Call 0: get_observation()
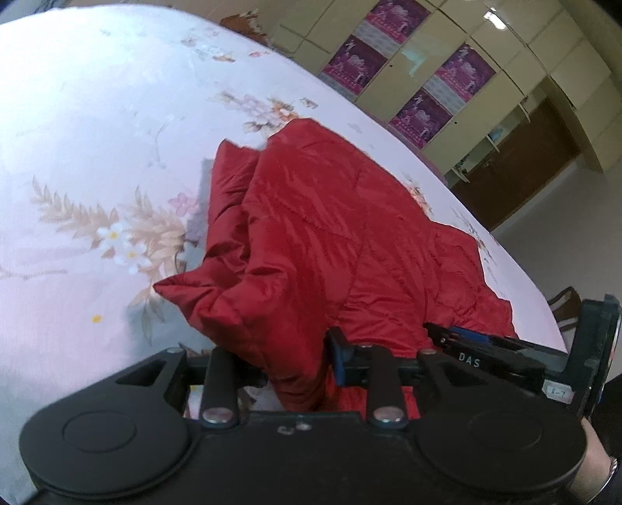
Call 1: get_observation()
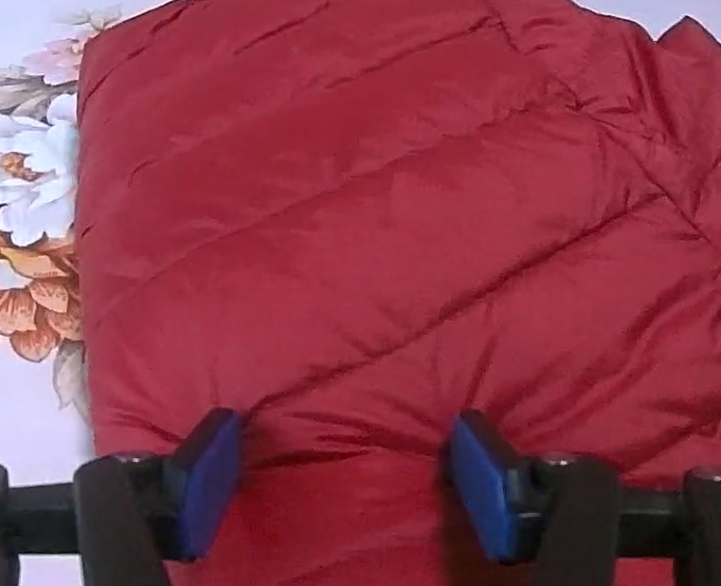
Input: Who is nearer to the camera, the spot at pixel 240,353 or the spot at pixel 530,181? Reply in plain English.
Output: The spot at pixel 240,353.
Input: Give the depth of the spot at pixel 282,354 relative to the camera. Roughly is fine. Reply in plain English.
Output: It's 16 cm away.
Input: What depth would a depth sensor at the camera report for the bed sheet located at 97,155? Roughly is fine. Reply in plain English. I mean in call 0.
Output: Somewhere near 16 cm.
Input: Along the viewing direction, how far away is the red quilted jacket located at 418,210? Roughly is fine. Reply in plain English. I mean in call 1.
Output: Roughly 18 cm from the viewpoint.
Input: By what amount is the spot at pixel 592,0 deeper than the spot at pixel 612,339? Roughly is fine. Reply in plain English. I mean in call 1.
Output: Depth difference is 48 cm.
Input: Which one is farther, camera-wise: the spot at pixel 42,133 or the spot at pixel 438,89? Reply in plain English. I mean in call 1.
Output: The spot at pixel 42,133, by depth.
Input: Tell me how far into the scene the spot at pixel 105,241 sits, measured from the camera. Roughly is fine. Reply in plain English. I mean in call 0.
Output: The camera is 14 cm from the spot at pixel 105,241.
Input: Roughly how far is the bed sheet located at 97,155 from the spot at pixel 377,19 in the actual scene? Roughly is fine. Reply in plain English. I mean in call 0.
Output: roughly 250 cm
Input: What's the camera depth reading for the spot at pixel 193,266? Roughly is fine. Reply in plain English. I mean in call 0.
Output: Around 17 cm.
